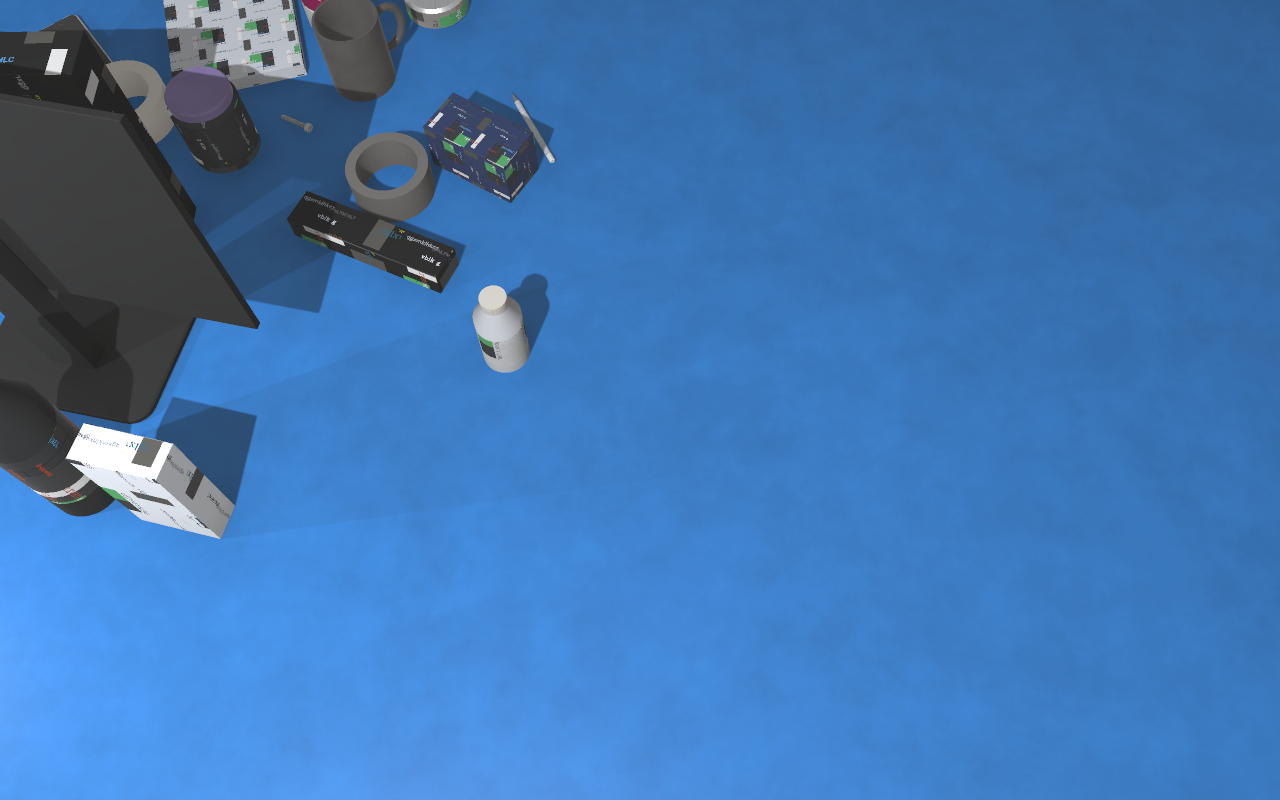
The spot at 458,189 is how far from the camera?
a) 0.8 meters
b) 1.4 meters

b) 1.4 meters

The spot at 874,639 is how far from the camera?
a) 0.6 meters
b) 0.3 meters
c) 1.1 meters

c) 1.1 meters

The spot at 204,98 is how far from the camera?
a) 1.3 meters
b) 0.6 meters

a) 1.3 meters

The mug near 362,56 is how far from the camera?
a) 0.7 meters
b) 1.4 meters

b) 1.4 meters

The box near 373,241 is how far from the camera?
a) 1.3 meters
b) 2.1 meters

a) 1.3 meters

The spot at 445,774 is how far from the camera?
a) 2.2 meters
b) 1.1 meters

b) 1.1 meters

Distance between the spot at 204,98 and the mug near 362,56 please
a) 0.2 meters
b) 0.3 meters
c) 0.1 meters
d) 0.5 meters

a) 0.2 meters

